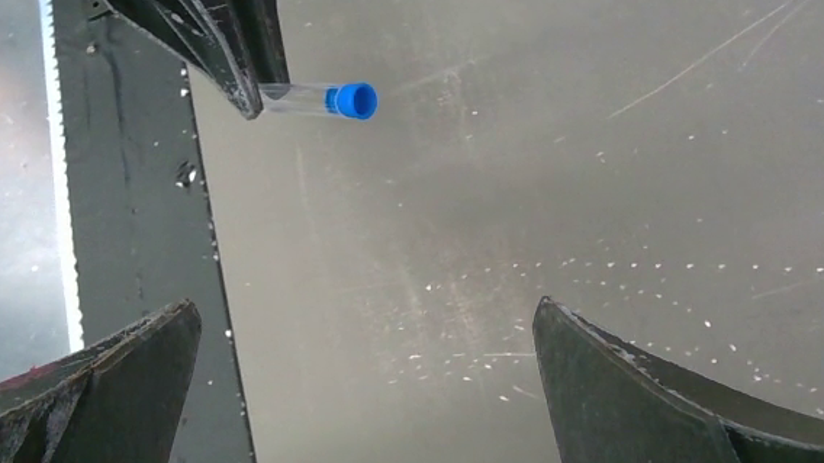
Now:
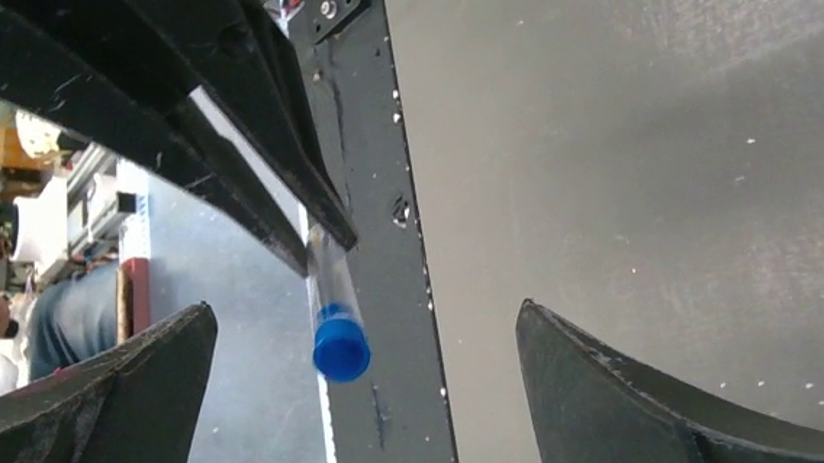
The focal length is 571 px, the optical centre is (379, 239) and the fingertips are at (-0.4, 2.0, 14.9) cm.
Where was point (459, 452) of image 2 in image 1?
[244, 387]
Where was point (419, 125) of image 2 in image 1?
[208, 102]
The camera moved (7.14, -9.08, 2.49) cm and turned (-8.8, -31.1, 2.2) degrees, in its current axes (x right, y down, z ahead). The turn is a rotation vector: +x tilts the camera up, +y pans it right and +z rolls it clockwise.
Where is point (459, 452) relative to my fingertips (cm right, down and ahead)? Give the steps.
Same point in image 1: (244, 387)
Lens distortion: small
Corrected for the turn = (244, 387) rotated by (8.8, 31.1, -2.2) degrees = (566, 296)
Parallax in y = 296 - 452 = -156 px
Pixels from centre = 296 - 239 = 57 px
Depth = (focal length * move down - pixels from centre * move ahead) / parallax = (571 * (-9.08) - 57 * 2.49) / (-156) = (-5184.68 - 141.93) / (-156) = -5326.61 / (-156) = 34.1 cm
Right of the camera = (x - centre x) * depth / focal length = (459 - 379) * 34.1 / 571 = 4.8 cm
Down from the camera = (y - centre y) * depth / focal length = (452 - 239) * 34.1 / 571 = 12.7 cm
Offset = (right, down, depth) - fingertips = (4.8, 12.7, 34.1) - (-0.4, 2.0, 14.9) = (5.2, 10.7, 19.2) cm
Between the fingers? no
